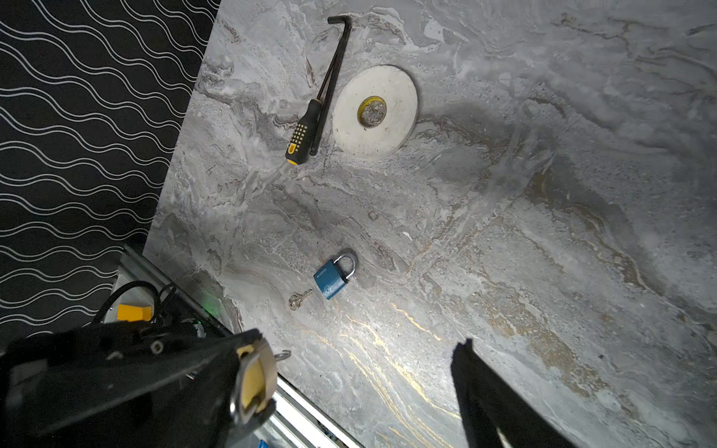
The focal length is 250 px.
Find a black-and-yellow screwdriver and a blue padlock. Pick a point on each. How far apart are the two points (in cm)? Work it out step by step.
Black-and-yellow screwdriver: pixel (301, 134), depth ≈ 35.9 cm
Blue padlock: pixel (331, 277), depth ≈ 32.7 cm
Gap across the image ≈ 19.0 cm
Depth gap = 35.9 - 32.7 = 3.2 cm
Straight-line distance = √(gap across the image² + depth gap²) = √(19.0² + 3.2²) = 19.3 cm
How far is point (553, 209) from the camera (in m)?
0.248
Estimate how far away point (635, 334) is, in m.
0.215
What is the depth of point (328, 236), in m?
0.352
